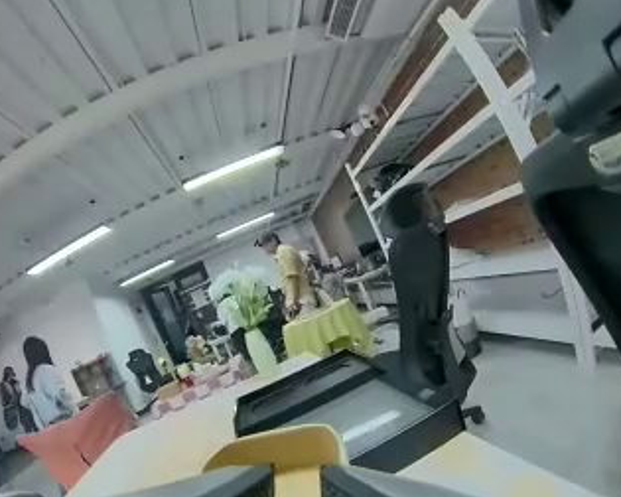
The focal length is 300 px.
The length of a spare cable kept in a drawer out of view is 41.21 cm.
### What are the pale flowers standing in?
The pale flowers are in a light green vase.

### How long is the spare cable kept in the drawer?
41.21 cm

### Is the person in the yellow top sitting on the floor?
No, they are upright

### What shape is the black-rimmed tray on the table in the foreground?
Rectangular

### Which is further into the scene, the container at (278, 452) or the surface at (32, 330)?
The surface at (32, 330).

